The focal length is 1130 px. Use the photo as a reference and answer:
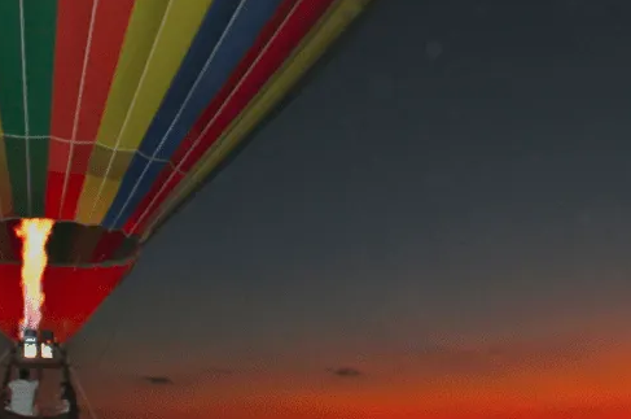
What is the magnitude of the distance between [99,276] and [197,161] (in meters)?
1.30

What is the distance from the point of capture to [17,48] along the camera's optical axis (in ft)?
27.6

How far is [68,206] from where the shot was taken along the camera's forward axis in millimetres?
8896

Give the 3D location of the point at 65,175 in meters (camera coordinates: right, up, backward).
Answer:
(-1.97, 0.27, -8.86)

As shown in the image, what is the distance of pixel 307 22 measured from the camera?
29.8 ft

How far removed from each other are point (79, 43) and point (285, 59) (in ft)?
5.67

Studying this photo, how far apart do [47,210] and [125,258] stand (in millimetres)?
861

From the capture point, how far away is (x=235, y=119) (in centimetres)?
951

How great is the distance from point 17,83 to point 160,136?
48.0 inches

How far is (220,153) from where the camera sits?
31.9 feet

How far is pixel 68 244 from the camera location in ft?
29.5

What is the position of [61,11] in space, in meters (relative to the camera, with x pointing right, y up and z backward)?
(-1.86, 1.45, -8.28)

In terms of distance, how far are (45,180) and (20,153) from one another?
0.29m

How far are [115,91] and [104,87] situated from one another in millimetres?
101

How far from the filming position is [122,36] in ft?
27.9

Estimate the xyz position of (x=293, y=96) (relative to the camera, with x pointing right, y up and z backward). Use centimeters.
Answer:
(-20, 99, -998)

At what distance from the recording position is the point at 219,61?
892 centimetres

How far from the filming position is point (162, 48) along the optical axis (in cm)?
866
